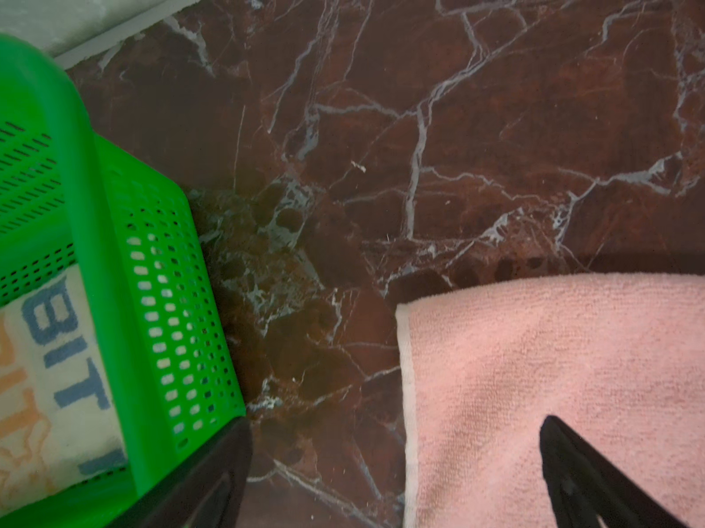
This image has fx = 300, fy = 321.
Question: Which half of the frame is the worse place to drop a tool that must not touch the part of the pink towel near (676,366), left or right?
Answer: Right.

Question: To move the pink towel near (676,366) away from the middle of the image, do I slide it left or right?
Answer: Right.

